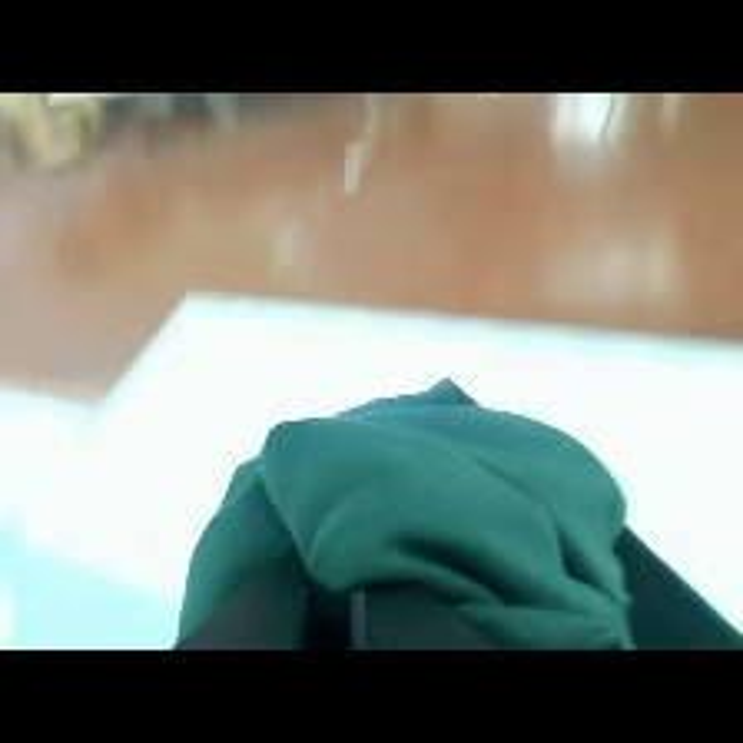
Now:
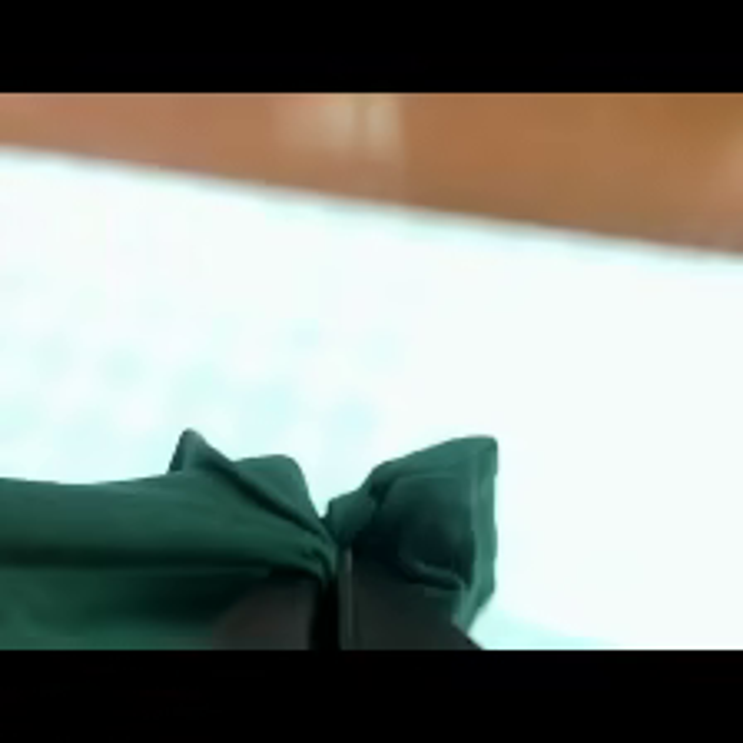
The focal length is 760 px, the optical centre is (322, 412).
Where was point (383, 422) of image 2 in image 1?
out of view
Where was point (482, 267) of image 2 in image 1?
out of view
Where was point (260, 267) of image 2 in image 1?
[617, 405]
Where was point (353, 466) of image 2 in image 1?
out of view
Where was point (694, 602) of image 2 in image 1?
out of view
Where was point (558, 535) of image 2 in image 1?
out of view
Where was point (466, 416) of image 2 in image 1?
out of view
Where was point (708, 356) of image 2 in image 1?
out of view
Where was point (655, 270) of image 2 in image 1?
out of view
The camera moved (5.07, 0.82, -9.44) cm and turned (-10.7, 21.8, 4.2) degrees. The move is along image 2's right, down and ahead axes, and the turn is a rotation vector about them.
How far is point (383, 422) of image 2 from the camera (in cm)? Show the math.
Match in image 1: out of view, so can't triangulate
Estimated depth ≈ 65.9 cm
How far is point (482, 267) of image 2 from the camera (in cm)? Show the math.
Match in image 1: out of view, so can't triangulate
Estimated depth ≈ 71.9 cm
